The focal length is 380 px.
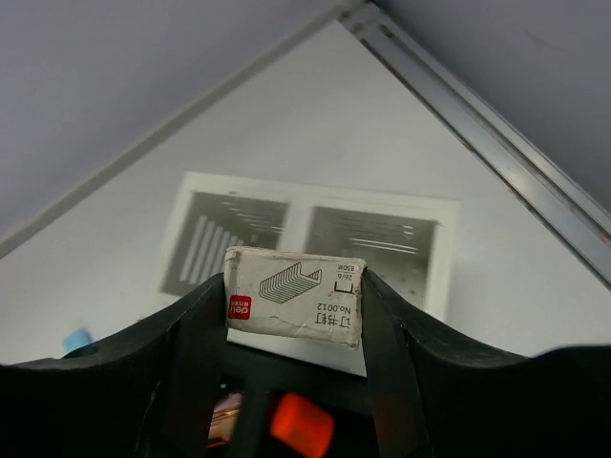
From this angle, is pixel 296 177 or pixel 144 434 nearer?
pixel 144 434

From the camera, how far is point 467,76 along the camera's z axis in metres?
0.39

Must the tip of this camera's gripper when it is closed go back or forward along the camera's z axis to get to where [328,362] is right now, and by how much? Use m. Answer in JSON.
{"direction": "forward", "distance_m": 0.052}

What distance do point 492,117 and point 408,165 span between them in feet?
0.32

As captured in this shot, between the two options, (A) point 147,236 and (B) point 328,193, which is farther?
(A) point 147,236

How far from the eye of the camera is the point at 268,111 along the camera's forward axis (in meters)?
0.44

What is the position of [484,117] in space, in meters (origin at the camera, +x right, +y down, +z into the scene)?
(0.178, -0.115, 0.377)

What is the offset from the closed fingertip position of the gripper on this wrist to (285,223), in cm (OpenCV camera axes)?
(-0.8, -2.4, 8.6)

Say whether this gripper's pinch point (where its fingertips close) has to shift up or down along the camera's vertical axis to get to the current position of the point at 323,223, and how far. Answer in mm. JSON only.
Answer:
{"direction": "up", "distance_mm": 25}

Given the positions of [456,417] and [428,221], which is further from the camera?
[428,221]

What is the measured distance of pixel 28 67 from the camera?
36.2cm

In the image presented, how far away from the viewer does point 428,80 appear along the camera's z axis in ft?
1.34

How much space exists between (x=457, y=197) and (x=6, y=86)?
44.8 centimetres

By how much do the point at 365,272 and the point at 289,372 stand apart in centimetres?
9.5

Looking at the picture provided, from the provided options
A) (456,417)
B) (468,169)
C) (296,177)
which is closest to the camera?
(456,417)

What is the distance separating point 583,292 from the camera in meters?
0.29

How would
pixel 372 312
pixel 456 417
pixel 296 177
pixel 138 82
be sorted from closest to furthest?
pixel 456 417 < pixel 372 312 < pixel 296 177 < pixel 138 82

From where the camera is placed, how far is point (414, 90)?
40.7 centimetres

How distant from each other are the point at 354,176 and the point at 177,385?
1.038 ft

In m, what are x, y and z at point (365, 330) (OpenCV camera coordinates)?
(0.020, 0.034, 0.129)

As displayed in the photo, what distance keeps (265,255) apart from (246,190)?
0.374 ft

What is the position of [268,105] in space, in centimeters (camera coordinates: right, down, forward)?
(-4.5, -14.8, 44.0)

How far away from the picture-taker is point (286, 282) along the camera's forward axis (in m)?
0.14

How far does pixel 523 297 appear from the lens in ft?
1.00

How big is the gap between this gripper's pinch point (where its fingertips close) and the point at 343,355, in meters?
0.07

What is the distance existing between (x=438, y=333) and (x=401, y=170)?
0.990ft

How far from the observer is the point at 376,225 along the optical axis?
242mm
